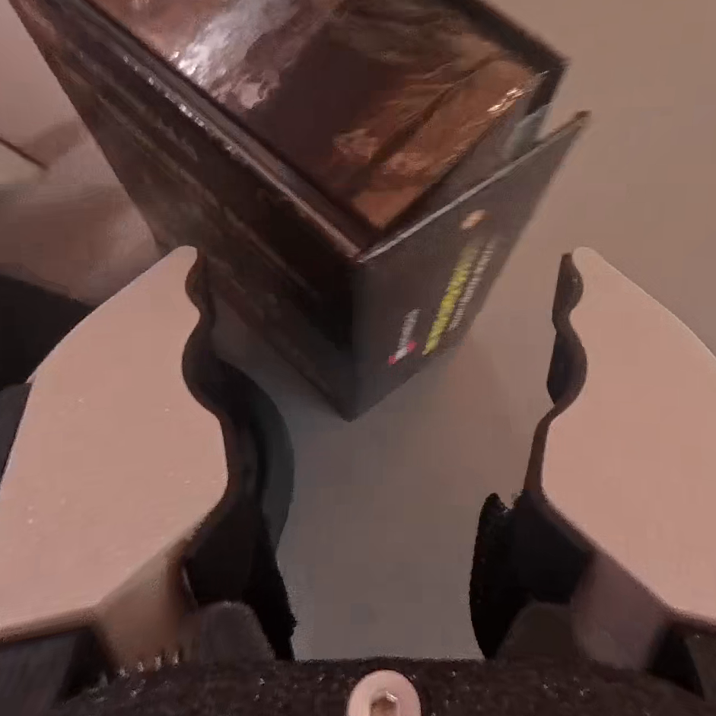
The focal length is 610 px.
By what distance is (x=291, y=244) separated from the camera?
0.121m

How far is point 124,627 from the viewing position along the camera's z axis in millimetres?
68

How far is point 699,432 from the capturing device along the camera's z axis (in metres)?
0.081

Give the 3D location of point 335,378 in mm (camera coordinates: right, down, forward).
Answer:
(-6, 5, 187)

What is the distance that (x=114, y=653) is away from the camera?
0.069m

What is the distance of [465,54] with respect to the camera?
11.5cm

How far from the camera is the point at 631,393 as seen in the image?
0.284 feet

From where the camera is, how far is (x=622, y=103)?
0.270m

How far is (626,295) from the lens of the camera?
4.18 inches

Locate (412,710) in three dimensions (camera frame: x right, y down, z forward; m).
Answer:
(0.005, 0.029, 0.055)

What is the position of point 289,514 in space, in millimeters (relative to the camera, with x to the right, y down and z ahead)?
(-22, 51, 219)

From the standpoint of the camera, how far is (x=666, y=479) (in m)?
0.075
